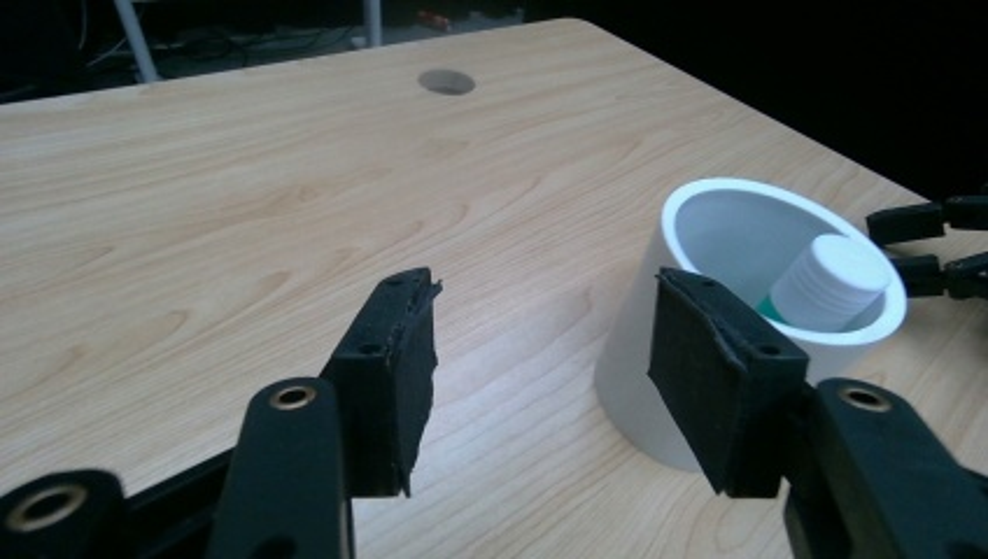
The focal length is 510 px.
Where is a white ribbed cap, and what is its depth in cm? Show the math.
Position in the image: (830, 280)
Opposite edges: (797, 259), (855, 316)
Size in pixels = √((855 - 797)² + (316 - 259)²) = 81 px
True size ≈ 2.5 cm
Depth = focal length × true size / size in pixels = 510 × 2.5 / 81 = 15.7 cm
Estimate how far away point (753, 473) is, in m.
0.073
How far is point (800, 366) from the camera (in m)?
0.068
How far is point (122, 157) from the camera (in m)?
0.314
